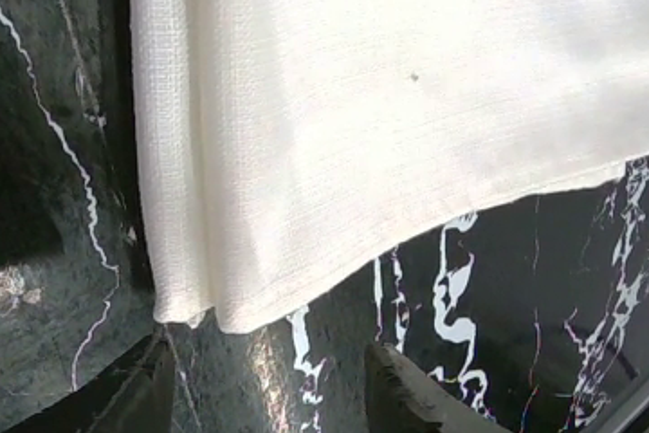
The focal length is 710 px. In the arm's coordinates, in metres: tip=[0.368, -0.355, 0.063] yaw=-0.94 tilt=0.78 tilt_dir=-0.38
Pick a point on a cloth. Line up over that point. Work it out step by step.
Cloth: pixel (401, 29)
Going straight down, the gripper lands at: (173, 282)
Error right in the image ≈ 0.078 m
Error up in the image ≈ 0.054 m
Image right, in the arm's axes = (cos(yaw), sin(yaw)) = (cos(-0.94), sin(-0.94)) = (0.590, -0.808)
Image up, in the arm's axes = (-sin(yaw), cos(yaw)) = (0.808, 0.590)
Move = error right · image right + error up · image up = 0.078 · (0.590, -0.808) + 0.054 · (0.808, 0.590) = (0.090, -0.031) m
Target = tip + move = (0.368, -0.355) + (0.090, -0.031) = (0.458, -0.386) m
Length of the move = √(0.090² + (-0.031)²) = 0.095 m
Lined up before moving (within 0.02 m)? 0.095 ≥ 0.02, so no
